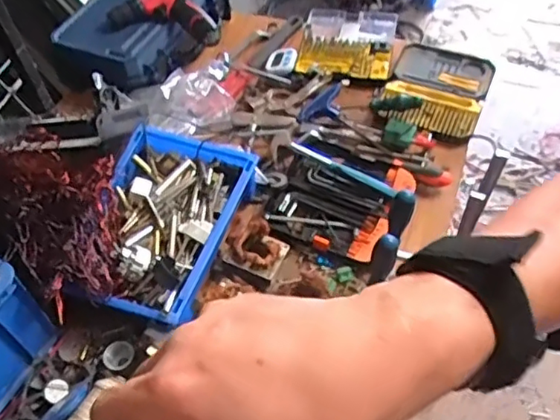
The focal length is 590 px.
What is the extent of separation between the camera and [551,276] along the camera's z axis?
0.759ft

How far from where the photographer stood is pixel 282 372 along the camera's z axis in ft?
0.668

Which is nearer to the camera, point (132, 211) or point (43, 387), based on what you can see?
point (43, 387)

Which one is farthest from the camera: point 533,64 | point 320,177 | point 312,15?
point 533,64

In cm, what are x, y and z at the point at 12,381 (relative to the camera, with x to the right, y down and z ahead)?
(-37.3, 23.9, 81.6)

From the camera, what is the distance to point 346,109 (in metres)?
1.140

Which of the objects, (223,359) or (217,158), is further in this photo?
(217,158)

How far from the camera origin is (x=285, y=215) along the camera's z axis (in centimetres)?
98.0

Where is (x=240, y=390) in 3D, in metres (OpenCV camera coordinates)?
(-0.014, 0.062, 0.202)

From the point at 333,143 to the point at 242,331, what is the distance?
0.893 metres

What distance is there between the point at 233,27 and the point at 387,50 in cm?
36.9

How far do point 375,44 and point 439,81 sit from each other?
15.6 cm

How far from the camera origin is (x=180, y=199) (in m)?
0.930

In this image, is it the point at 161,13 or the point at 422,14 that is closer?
the point at 161,13

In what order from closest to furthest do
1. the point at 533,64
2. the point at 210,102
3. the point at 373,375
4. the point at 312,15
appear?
the point at 373,375 → the point at 210,102 → the point at 312,15 → the point at 533,64

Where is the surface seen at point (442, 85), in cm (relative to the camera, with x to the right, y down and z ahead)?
(32.2, -24.8, 116.4)

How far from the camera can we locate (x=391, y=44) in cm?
121.5

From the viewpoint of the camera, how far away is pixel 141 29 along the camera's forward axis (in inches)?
45.73

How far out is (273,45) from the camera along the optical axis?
1.287m

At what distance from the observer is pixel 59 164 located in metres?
0.828

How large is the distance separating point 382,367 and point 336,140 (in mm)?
912

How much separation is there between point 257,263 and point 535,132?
1.720m

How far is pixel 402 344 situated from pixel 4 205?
714 millimetres
